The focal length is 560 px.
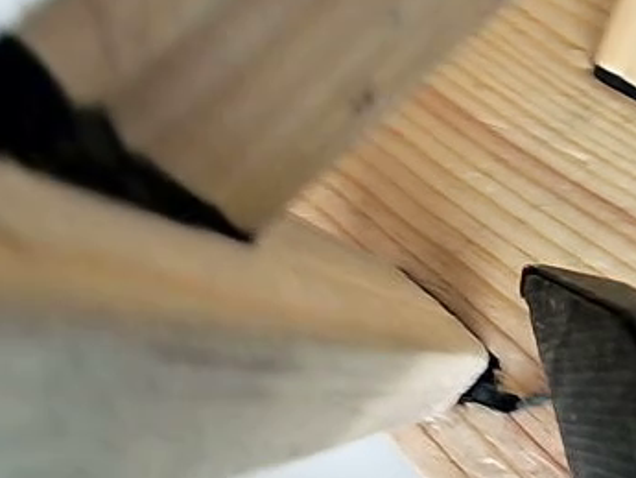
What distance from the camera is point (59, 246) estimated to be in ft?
0.16

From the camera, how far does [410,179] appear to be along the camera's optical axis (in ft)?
0.51

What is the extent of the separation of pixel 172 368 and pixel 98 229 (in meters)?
0.02

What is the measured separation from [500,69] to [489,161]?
0.109 ft

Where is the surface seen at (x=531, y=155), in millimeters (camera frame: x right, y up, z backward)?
(57, 22, -149)

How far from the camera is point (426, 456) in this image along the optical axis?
0.13 metres

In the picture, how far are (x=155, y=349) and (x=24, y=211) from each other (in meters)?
0.02

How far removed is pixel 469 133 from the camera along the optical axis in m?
0.16

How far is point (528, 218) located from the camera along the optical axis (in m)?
0.14

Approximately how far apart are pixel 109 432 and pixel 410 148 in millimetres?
123

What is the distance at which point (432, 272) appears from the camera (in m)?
0.14

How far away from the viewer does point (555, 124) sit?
0.15 m

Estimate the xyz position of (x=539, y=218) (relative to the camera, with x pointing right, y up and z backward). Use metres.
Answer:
(0.056, 0.005, -0.139)

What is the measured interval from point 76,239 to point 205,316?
0.048 ft

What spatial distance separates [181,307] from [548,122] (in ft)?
0.42

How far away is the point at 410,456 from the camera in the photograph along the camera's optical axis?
0.444 ft

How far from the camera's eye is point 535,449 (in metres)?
0.12

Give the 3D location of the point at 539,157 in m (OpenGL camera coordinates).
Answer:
(0.059, 0.022, -0.148)
